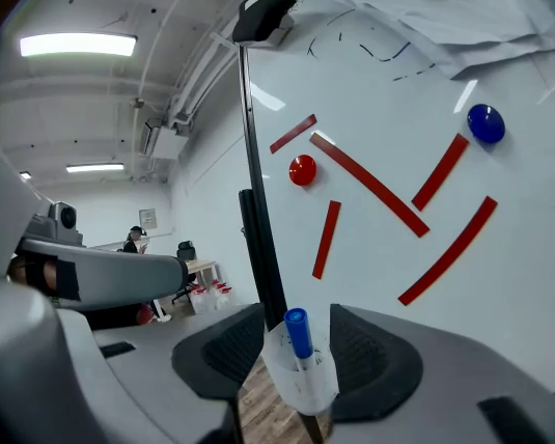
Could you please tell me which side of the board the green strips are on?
The strips are red, not green.
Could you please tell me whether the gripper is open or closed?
The gripper is open.
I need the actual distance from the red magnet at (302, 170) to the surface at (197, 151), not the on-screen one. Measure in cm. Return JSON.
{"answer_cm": 307.6}
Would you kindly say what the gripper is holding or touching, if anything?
The gripper does not appear to be holding anything.
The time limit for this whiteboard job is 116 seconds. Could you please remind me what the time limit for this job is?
116 seconds
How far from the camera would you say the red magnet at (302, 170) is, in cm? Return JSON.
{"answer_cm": 14.0}
